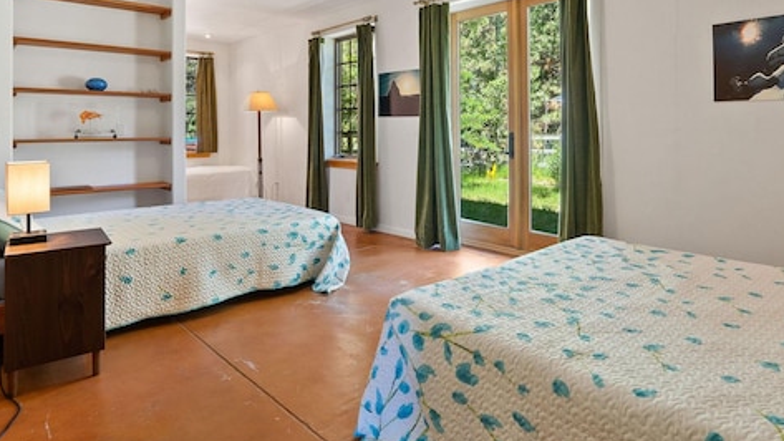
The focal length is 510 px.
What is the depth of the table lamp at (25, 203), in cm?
235.5
